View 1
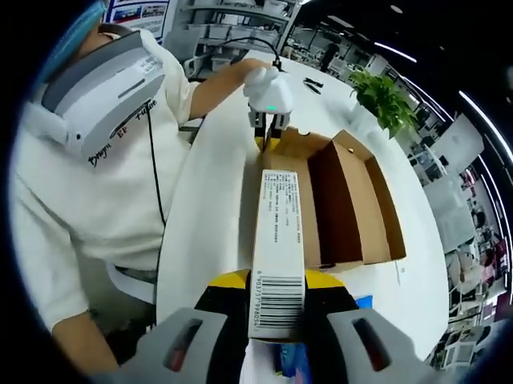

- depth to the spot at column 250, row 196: 13.3 inches
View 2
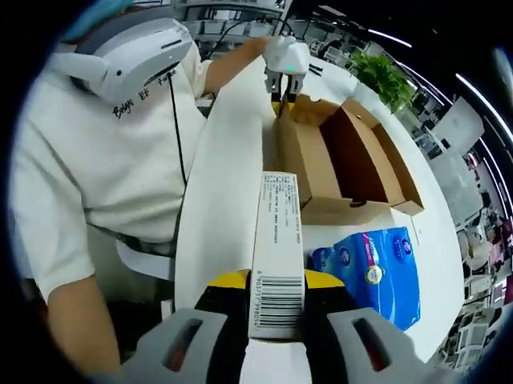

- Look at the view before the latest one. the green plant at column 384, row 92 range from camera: 19.4 inches
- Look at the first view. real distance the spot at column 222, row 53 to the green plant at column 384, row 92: 103.6 inches
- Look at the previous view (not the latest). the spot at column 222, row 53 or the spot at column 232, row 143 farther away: the spot at column 222, row 53
